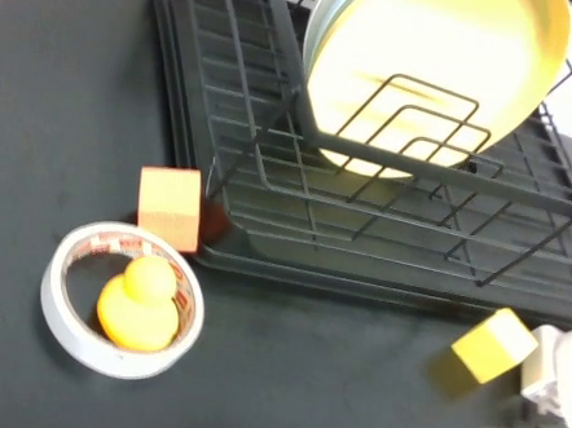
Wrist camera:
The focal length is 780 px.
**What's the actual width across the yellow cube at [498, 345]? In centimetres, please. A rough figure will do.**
about 5 cm

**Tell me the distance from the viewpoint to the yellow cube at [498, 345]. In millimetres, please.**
about 558 mm

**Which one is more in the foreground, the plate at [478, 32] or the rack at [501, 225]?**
the plate

